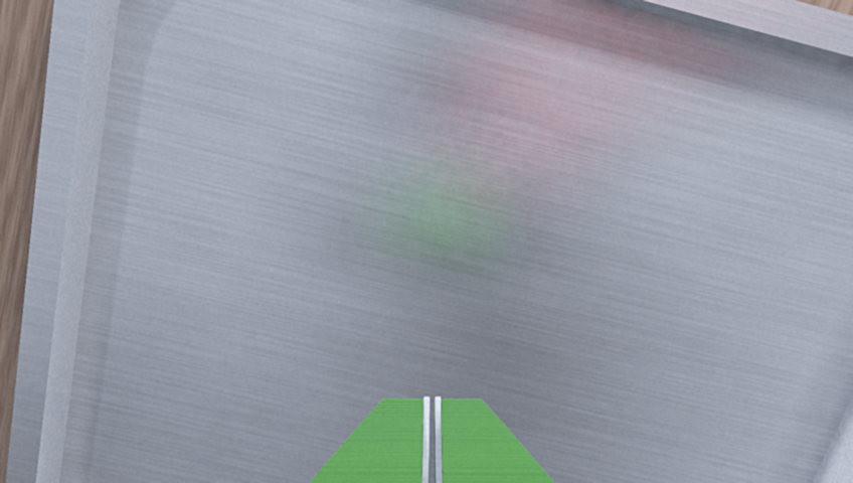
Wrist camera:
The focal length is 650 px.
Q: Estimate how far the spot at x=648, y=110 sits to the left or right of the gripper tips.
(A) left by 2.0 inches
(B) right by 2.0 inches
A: (B) right by 2.0 inches
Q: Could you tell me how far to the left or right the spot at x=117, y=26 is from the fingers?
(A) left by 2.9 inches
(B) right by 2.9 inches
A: (A) left by 2.9 inches
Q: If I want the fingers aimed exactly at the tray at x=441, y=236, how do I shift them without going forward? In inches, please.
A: right by 0.1 inches and up by 0.7 inches
